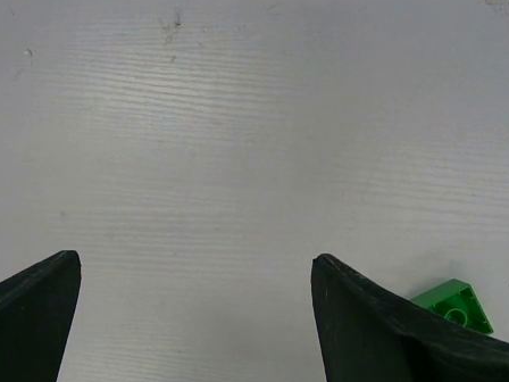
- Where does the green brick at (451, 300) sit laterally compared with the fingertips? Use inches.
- Right: 5.7 inches.
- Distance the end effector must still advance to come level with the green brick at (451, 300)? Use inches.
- About 1.6 inches.
